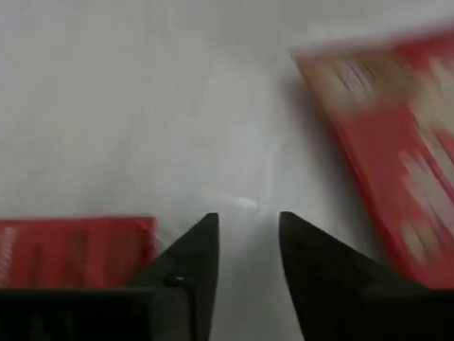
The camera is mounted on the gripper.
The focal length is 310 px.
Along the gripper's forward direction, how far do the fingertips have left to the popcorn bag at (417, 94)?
The popcorn bag at (417, 94): 3.3 cm.
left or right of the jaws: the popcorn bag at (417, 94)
For the popcorn bag at (417, 94), it's right.
